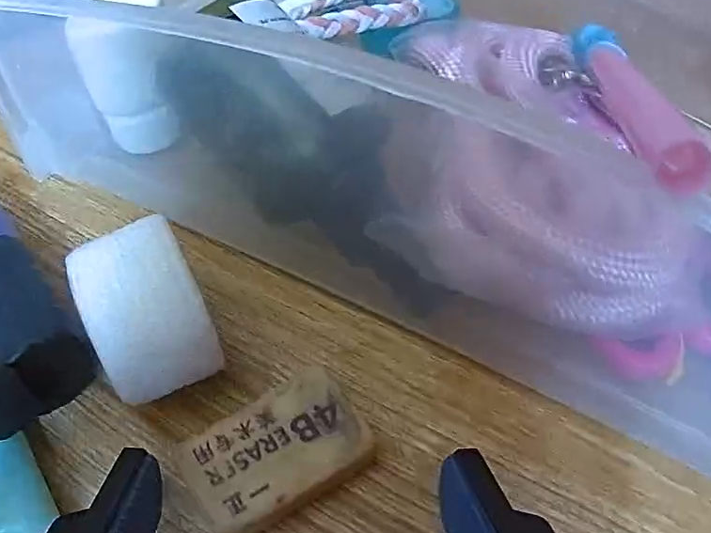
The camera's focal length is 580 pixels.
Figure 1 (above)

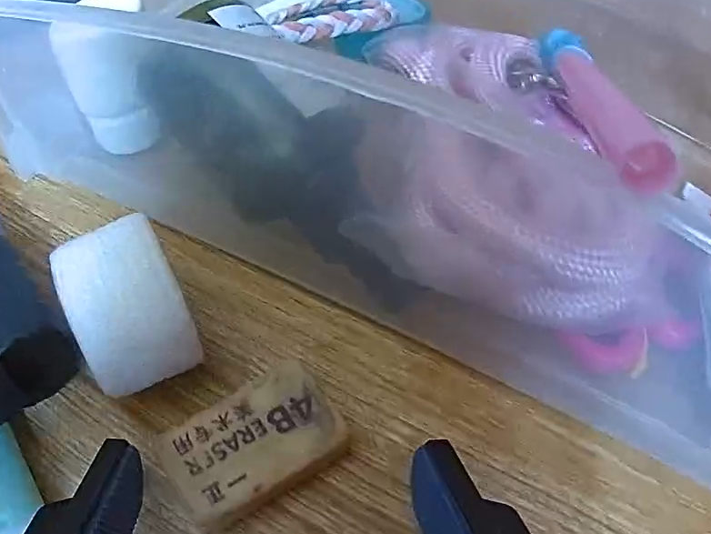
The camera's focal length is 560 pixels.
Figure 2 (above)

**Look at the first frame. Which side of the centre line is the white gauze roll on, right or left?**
left

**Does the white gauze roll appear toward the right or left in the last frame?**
left

